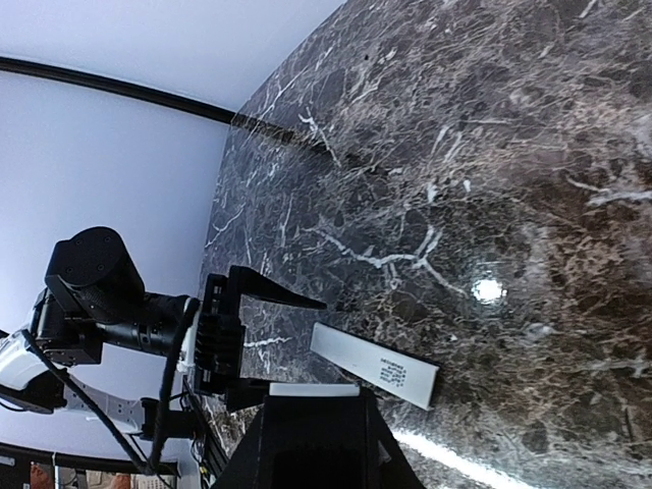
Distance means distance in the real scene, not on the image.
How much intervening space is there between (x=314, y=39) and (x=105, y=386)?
35.89 inches

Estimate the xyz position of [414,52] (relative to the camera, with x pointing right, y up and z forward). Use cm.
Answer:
(8.8, 17.3, 27.2)

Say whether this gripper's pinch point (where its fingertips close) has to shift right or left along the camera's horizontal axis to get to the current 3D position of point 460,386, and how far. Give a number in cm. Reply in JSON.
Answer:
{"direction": "right", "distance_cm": 8.4}

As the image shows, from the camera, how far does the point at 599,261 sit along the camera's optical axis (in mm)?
126

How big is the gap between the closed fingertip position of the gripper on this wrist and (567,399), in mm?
125

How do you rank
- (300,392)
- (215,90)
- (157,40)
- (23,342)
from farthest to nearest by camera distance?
1. (215,90)
2. (157,40)
3. (23,342)
4. (300,392)

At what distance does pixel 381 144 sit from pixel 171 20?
53.2cm

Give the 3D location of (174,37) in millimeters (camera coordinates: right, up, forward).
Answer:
(-287, 422, 582)

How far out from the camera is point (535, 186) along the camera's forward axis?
163mm

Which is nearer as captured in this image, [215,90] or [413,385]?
[413,385]

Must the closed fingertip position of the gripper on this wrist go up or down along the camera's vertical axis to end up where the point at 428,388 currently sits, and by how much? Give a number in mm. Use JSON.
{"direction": "down", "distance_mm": 37}

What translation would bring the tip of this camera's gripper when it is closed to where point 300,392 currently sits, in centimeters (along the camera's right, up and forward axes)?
(-0.4, 2.1, -2.4)

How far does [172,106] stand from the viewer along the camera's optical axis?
2.741ft

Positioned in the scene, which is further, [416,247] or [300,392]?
[416,247]

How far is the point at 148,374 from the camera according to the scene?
0.80 metres

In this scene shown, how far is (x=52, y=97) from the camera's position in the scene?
68.4 centimetres

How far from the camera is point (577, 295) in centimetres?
13.4

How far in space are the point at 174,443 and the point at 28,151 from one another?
86.8 cm

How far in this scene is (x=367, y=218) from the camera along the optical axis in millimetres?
293

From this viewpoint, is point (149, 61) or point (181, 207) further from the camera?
point (181, 207)

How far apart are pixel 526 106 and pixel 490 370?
0.508 ft

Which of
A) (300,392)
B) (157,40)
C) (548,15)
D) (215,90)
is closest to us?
(300,392)

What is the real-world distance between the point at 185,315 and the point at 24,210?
0.75 metres

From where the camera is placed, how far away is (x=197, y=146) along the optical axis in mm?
882

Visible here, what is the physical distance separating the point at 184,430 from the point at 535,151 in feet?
2.43

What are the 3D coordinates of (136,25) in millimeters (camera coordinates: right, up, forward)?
(-361, 440, 540)

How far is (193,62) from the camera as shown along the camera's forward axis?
0.68m
